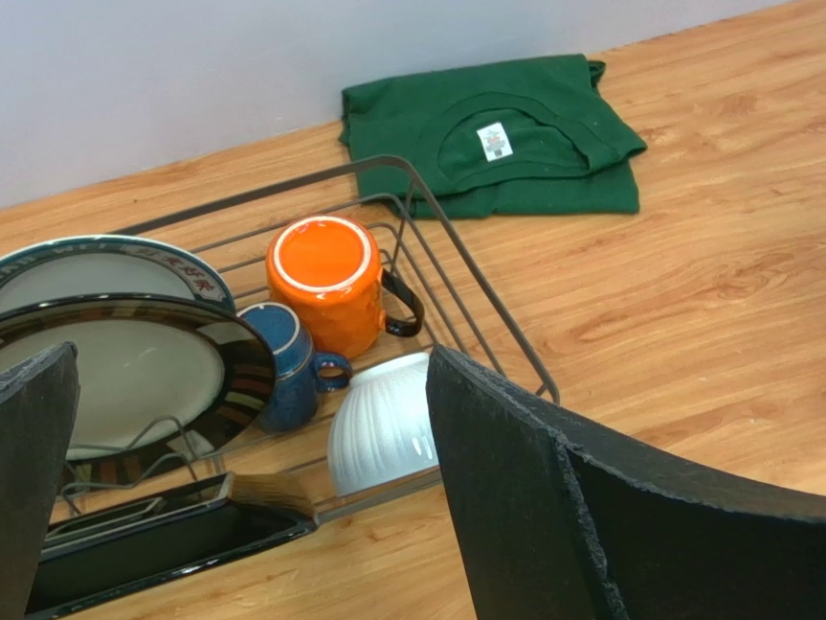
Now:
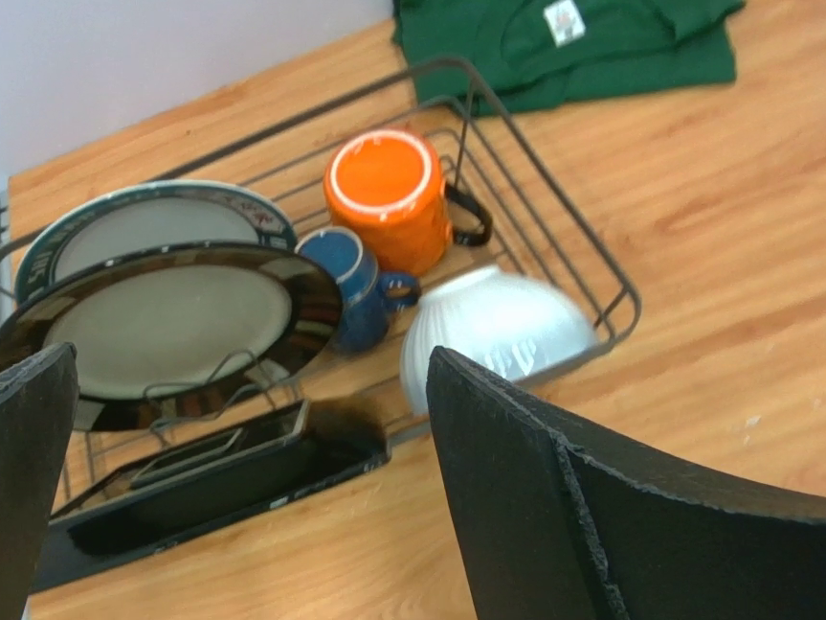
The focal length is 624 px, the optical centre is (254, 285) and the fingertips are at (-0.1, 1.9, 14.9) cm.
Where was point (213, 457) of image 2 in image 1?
[129, 521]
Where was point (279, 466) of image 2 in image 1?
[199, 531]
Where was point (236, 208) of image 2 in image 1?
[178, 272]
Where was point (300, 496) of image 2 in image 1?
[221, 561]
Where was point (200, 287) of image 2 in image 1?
[134, 343]
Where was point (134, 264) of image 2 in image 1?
[71, 308]
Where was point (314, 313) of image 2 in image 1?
[246, 385]
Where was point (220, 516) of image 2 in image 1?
[132, 580]
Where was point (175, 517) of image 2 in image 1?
[81, 581]
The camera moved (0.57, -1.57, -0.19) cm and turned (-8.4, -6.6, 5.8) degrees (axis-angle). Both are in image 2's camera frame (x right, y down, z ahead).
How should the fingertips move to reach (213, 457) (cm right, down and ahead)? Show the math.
Same point in image 1: (129, 521)
Lens distortion: small
Corrected for the turn = (129, 521) rotated by (8.4, 6.6, -5.8) degrees = (225, 426)
Shift in y = 426 − 457 = -31 px
Pixels from centre = 426 − 285 = 141 px
Depth = (focal length × move down − pixels from centre × move ahead) / shift = (624 × (-1.57) − 141 × (-0.19)) / (-31) = (-979.68 − (-26.79)) / (-31) = -952.89 / (-31) = 30.7 cm
Right of the camera = (x − centre x) × depth / focal length = (213 − 254) × 30.7 / 624 = -2.0 cm
Down from the camera = (y − centre y) × depth / focal length = (457 − 285) × 30.7 / 624 = 8.5 cm
From the fingertips = (right, down, depth) − fingertips = (-2.0, 8.5, 30.7) − (-0.1, 1.9, 14.9) = (-1.9, 6.6, 15.8) cm
Is that point where the fingertips would close? no
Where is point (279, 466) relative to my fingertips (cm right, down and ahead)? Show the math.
Same point in image 1: (199, 531)
Lens distortion: small
Corrected for the turn = (199, 531) rotated by (8.4, 6.6, -5.8) degrees = (291, 431)
Shift in y = 431 − 466 = -35 px
Pixels from centre = 431 − 285 = 146 px
Depth = (focal length × move down − pixels from centre × move ahead) / shift = (624 × (-1.57) − 146 × (-0.19)) / (-35) = (-979.68 − (-27.74)) / (-35) = -951.94 / (-35) = 27.2 cm
Right of the camera = (x − centre x) × depth / focal length = (279 − 254) × 27.2 / 624 = 1.1 cm
Down from the camera = (y − centre y) × depth / focal length = (466 − 285) × 27.2 / 624 = 7.9 cm
From the fingertips = (right, down, depth) − fingertips = (1.1, 7.9, 27.2) − (-0.1, 1.9, 14.9) = (1.2, 6.0, 12.3) cm
Is that point where the fingertips would close? no
